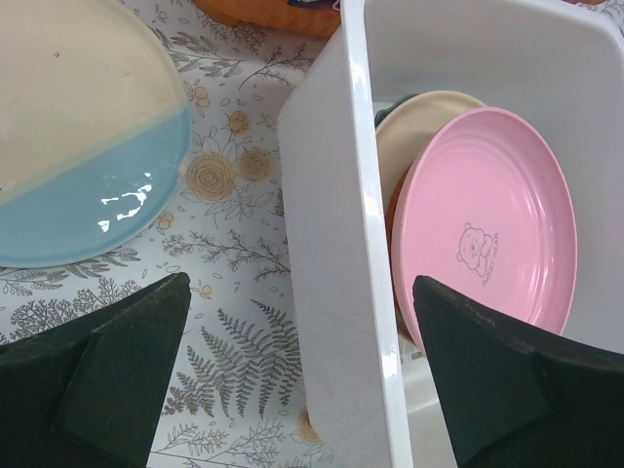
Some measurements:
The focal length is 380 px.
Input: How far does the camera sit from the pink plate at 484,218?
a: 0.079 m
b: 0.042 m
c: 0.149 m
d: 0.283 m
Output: d
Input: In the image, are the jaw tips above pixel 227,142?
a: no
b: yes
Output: a
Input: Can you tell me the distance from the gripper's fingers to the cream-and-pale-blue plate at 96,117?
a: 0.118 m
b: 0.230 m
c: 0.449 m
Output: b
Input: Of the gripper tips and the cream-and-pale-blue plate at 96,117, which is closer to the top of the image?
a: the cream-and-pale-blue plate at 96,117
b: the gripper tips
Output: a
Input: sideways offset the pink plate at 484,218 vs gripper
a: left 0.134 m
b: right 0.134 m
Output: b
